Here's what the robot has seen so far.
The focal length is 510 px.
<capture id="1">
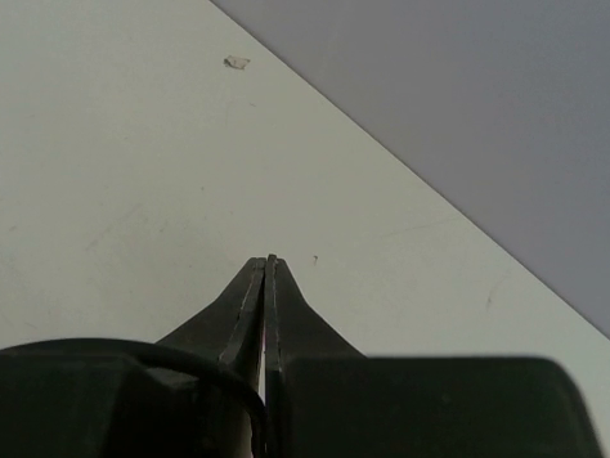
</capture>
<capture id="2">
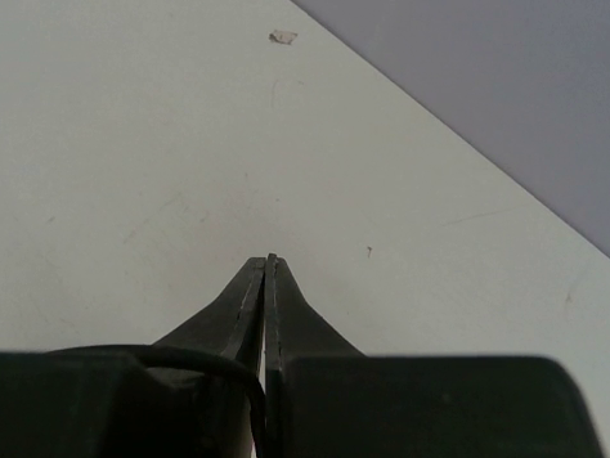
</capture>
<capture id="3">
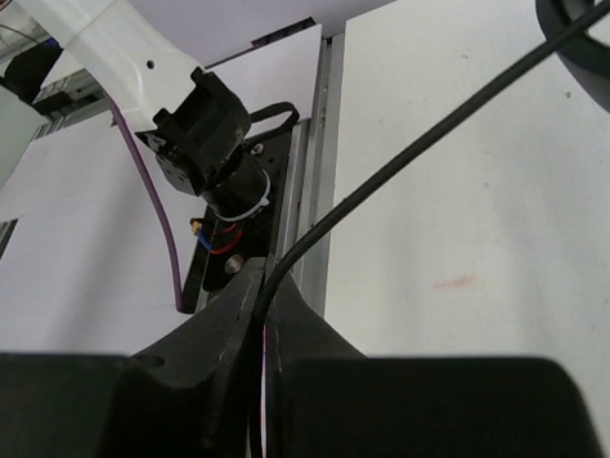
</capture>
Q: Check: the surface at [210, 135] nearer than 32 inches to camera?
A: Yes
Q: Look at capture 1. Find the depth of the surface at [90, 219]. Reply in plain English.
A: It's 17.0 inches away.
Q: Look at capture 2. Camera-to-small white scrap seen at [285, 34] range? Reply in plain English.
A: The depth is 21.6 inches.
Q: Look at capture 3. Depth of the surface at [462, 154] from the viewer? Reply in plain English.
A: That's 16.9 inches.
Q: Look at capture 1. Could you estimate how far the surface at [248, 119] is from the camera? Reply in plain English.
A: Roughly 21.4 inches.
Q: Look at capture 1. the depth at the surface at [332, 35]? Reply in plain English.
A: Maybe 21.4 inches.
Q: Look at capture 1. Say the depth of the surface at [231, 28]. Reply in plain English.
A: Somewhere near 24.5 inches.
